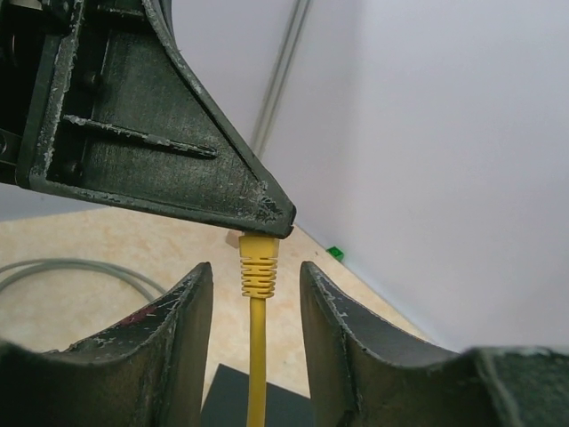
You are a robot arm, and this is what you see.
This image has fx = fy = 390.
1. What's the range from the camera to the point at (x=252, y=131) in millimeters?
About 1001mm
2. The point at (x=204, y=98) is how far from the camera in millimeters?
About 129mm
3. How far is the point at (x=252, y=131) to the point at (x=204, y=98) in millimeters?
About 891mm
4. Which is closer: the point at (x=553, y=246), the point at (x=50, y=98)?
The point at (x=50, y=98)
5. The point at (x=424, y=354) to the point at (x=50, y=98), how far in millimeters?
About 124mm
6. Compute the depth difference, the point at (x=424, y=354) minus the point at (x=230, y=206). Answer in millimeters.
About -67mm
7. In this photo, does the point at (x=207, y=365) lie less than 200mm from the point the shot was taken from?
No
